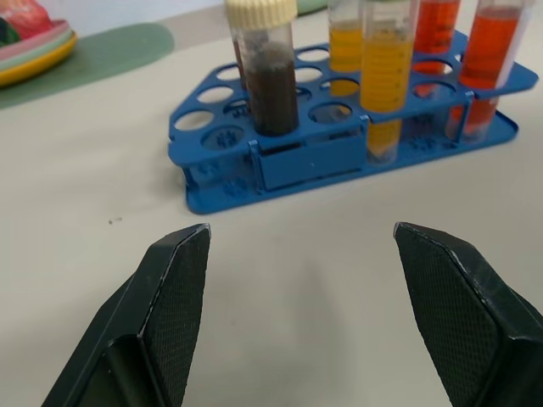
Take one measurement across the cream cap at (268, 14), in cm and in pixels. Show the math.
Real span ≈ 3.5 cm
Edges: (227, 14), (296, 14)
Span in pixels = 296 − 227 = 69 px
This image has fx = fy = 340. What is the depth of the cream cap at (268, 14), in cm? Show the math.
Depth = focal length × real span ÷ span in pixels = 340 × 3.5 ÷ 69 = 17.2 cm
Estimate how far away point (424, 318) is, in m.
0.09
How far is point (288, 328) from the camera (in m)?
0.16
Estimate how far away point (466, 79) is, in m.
0.22
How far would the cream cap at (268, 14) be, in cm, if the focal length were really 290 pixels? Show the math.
Depth = focal length × real span ÷ span in pixels = 290 × 3.5 ÷ 69 = 14.7 cm
